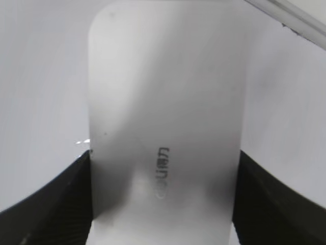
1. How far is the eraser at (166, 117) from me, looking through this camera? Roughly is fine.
98 mm.
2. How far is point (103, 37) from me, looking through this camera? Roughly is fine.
96 mm.
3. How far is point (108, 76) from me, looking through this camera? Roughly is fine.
98 mm.
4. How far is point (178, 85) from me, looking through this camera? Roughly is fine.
96 mm.
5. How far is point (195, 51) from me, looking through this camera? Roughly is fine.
94 mm.
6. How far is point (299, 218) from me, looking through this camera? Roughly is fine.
66 mm.
